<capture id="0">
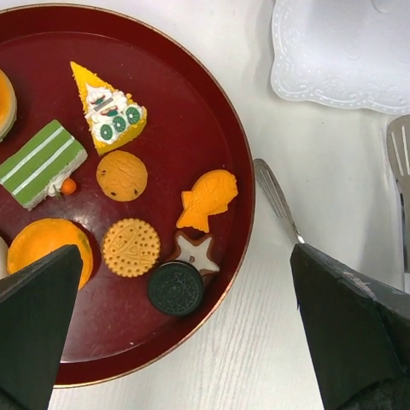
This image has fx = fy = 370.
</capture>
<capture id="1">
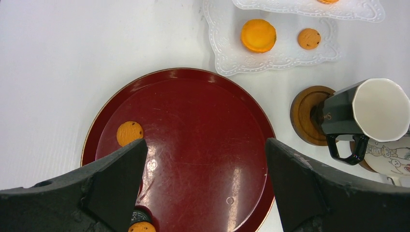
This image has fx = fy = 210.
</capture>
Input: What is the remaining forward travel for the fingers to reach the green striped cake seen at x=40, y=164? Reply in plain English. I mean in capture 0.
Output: Roughly 12.1 cm ahead of the tips.
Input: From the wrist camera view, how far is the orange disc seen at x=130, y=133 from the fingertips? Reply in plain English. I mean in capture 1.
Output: About 21.6 cm from the orange disc seen at x=130, y=133.
